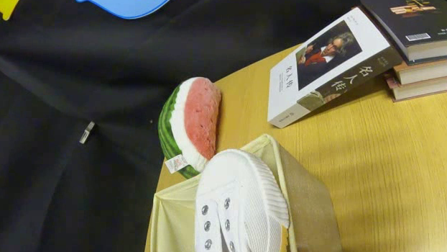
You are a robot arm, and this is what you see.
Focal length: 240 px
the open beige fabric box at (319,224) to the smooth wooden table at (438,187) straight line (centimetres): 17.8
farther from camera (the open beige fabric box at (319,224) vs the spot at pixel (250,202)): open beige fabric box at (319,224)
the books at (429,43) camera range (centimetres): 20.0
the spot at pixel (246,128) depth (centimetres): 53.0
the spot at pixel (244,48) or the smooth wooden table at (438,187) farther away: spot at pixel (244,48)
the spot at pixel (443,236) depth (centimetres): 15.3
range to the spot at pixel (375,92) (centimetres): 34.6
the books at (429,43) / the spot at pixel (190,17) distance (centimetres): 61.0
